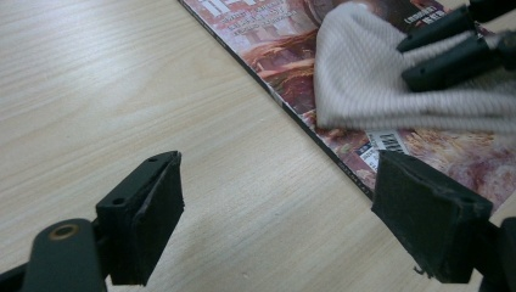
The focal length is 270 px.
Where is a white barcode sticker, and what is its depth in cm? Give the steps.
Pixel: (386, 140)
Endpoints: (368, 137), (403, 142)
Size in pixels = √((403 − 368)² + (142 − 137)²) = 35 px
Real size ≈ 2.0 cm
Depth = focal length × real size ÷ size in pixels = 270 × 2.0 ÷ 35 = 15.4 cm
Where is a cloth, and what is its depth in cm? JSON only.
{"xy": [366, 100], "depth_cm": 15.3}
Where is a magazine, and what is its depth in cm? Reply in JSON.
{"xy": [264, 29], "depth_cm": 19.4}
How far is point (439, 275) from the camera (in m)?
0.064
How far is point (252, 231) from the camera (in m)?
0.124
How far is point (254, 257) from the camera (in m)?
0.118
